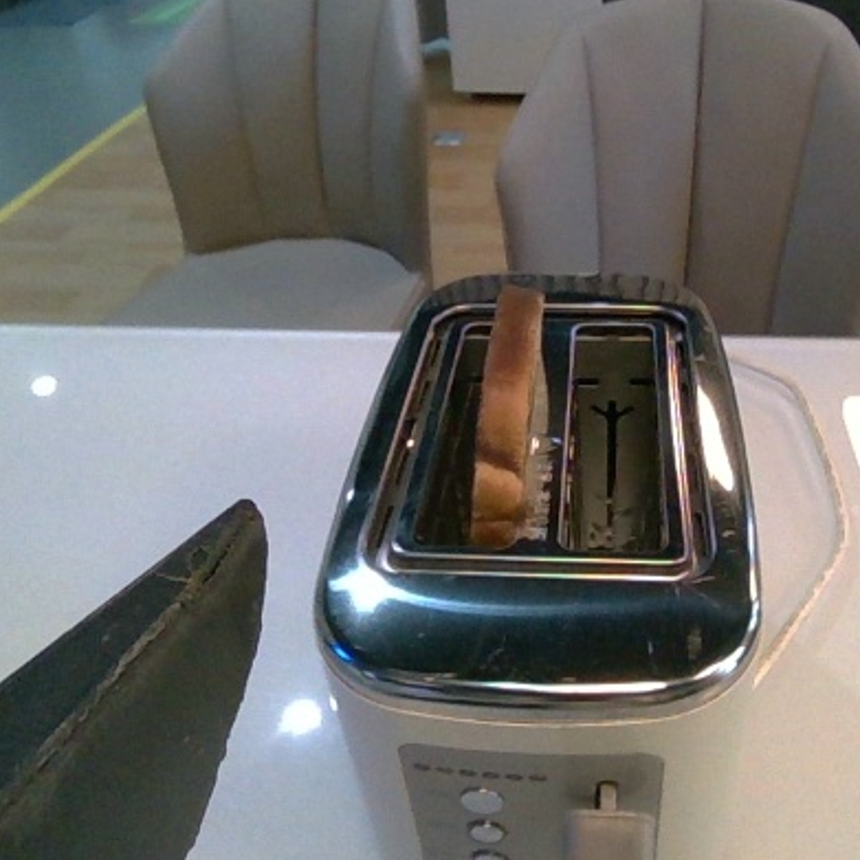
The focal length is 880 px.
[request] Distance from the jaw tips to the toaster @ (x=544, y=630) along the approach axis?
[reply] 117 mm
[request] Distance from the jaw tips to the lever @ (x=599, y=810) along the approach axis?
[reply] 97 mm
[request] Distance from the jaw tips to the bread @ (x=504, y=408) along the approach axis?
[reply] 191 mm
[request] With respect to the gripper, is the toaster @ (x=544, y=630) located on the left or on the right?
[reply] Left
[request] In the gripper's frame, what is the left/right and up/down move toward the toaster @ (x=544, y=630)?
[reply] 11 mm to the left / 147 mm down
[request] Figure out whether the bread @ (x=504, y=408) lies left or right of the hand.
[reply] Left
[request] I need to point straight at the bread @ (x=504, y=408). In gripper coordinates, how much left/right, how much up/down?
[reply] 26 mm to the left / 112 mm down
